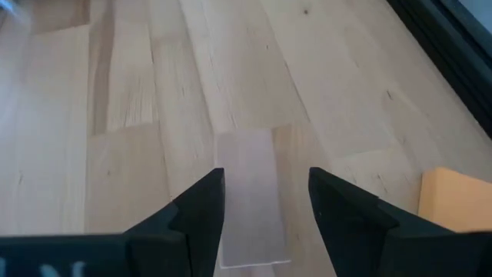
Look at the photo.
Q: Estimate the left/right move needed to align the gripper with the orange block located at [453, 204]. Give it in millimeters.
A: Right 91 mm
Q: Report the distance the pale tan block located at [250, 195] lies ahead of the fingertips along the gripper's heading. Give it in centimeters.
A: 2.5 cm
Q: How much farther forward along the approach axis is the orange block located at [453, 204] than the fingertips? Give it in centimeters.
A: 0.6 cm
